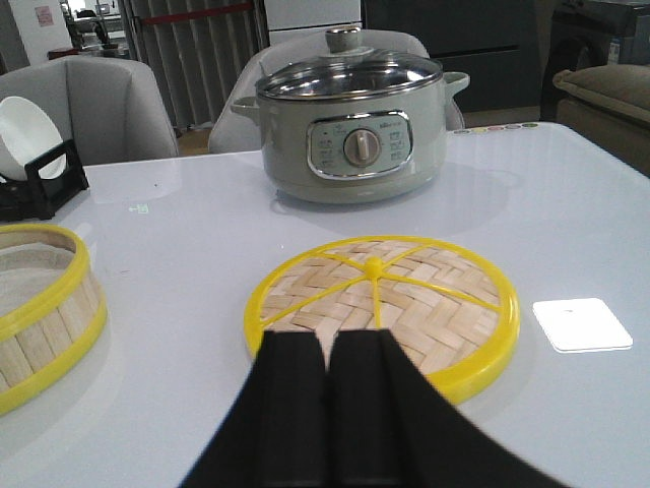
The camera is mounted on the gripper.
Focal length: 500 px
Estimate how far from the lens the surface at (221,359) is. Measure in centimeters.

39.2 centimeters

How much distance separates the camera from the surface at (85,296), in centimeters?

41.9 centimeters

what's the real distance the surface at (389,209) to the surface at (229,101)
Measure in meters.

0.524 meters

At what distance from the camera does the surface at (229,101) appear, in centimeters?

99.4 centimeters

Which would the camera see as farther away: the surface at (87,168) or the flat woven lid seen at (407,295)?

the surface at (87,168)

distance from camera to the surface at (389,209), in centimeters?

60.8 centimeters

